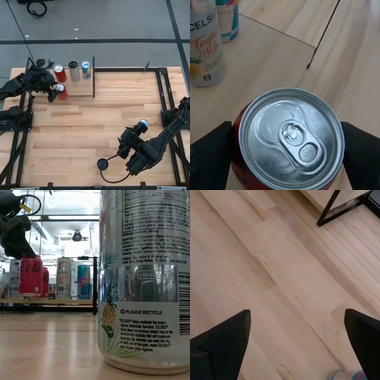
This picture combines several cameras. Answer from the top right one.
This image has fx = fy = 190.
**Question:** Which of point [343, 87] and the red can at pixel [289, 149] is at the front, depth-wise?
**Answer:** red can at pixel [289, 149]

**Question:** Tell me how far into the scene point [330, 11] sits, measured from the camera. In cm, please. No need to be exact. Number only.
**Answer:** 43

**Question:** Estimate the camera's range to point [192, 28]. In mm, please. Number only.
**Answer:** 163

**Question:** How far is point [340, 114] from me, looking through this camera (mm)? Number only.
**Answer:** 312

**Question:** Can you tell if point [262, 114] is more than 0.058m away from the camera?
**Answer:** yes

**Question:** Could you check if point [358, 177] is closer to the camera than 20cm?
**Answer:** yes

